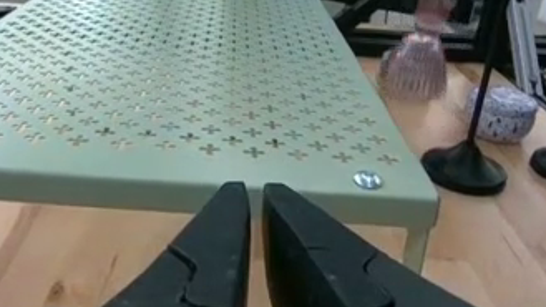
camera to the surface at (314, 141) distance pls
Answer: 202 mm
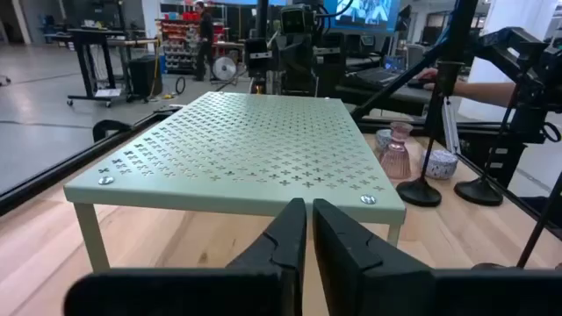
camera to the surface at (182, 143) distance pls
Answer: 250 mm
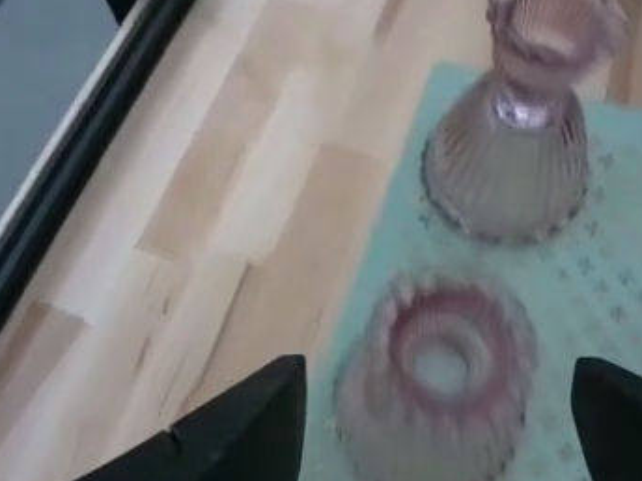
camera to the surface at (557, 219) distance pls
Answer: 246 mm
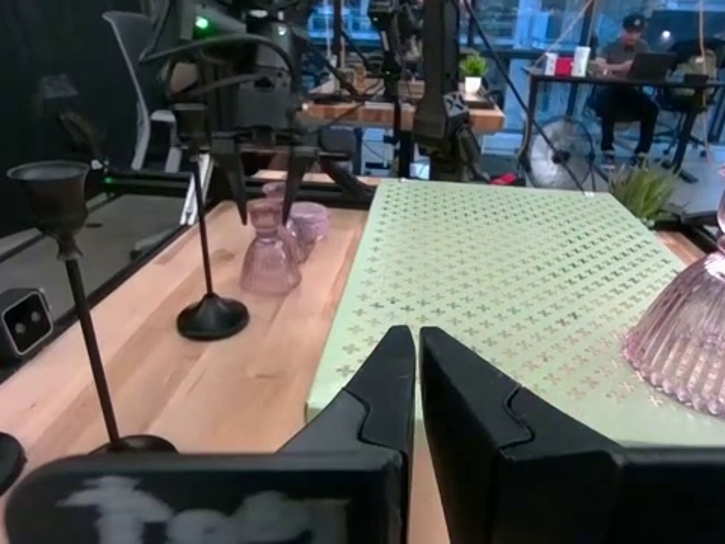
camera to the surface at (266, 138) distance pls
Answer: 451 mm
